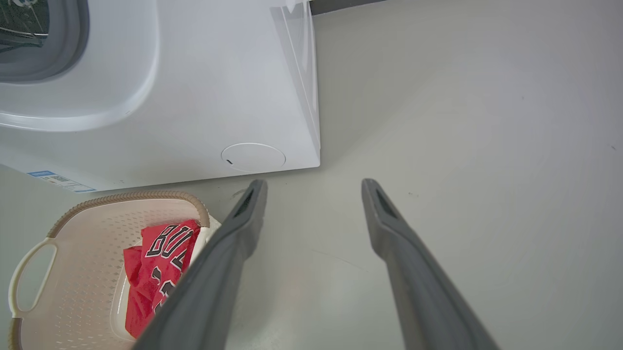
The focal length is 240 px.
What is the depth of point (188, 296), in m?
0.06
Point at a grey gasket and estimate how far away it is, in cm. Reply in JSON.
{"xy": [73, 44], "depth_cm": 24.4}
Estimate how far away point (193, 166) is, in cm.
45.7
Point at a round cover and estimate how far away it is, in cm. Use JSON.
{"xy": [253, 157], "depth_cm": 43.2}
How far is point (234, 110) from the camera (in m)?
0.32
